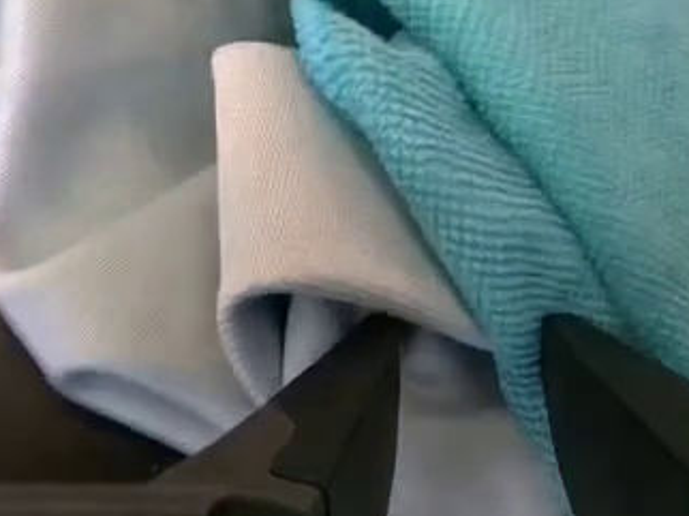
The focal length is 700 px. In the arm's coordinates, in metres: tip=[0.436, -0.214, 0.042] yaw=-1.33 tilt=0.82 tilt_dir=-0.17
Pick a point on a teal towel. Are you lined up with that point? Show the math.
Teal towel: at (619, 65)
Where the gripper would land, going straight down: (474, 341)
Offset right in the image: about 0.020 m
Offset up in the image: about 0.045 m
Image right, in the arm's axes = (cos(yaw), sin(yaw)) = (cos(-1.33), sin(-1.33)) = (0.238, -0.971)
Image up, in the arm's axes = (-sin(yaw), cos(yaw)) = (0.971, 0.238)
Move = offset right * image right + offset up * image up = 0.020 * (0.238, -0.971) + 0.045 * (0.971, 0.238) = (0.048, -0.009) m
New position = tip + move = (0.436, -0.214) + (0.048, -0.009) = (0.484, -0.223) m
Length of the move = sqrt(0.048^2 + (-0.009)^2) = 0.049 m
Lined up (within 0.02 m)? 0.049 >= 0.02, so no
